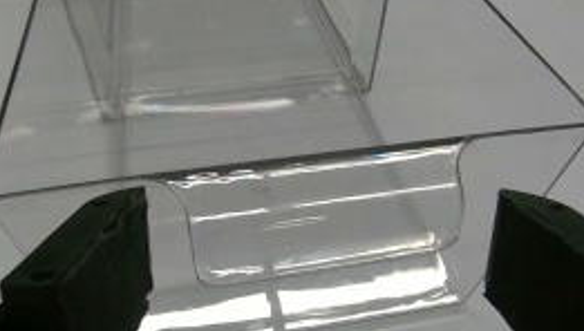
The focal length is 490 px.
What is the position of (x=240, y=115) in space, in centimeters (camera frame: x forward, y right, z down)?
(28.9, -3.1, -2.9)

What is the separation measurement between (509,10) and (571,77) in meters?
0.087

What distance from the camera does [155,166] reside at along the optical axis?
258 millimetres

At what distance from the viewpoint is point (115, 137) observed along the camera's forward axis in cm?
27.2

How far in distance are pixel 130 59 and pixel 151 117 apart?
62 mm

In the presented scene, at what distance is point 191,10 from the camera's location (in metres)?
0.368

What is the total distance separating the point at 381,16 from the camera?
0.264 meters

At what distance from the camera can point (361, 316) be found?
0.196 metres

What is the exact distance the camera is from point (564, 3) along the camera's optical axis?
0.395m

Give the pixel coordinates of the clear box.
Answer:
(292, 146)

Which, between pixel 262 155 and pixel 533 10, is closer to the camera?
pixel 262 155

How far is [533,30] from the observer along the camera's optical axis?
0.366 m

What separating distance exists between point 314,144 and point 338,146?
0.045ft

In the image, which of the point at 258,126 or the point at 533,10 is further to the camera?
the point at 533,10

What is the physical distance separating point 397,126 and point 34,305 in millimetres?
242

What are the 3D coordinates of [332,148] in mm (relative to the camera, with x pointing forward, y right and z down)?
(271, 22, -9)

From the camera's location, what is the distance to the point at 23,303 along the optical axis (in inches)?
2.52
